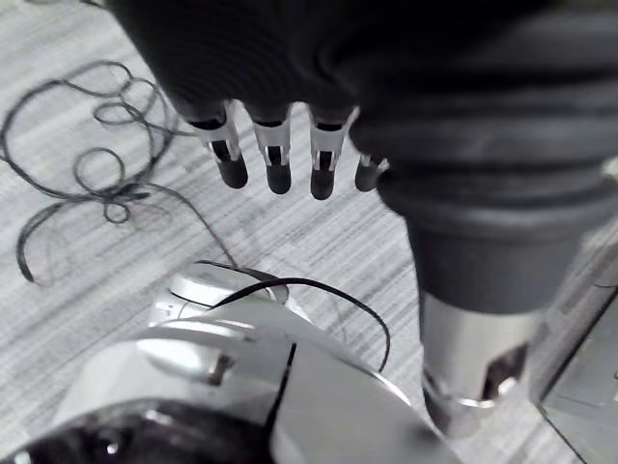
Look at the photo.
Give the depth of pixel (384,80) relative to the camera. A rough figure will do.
5 centimetres.

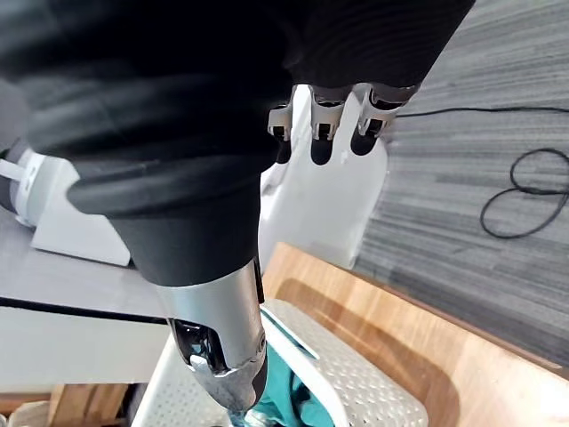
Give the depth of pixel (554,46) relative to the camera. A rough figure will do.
65 centimetres.

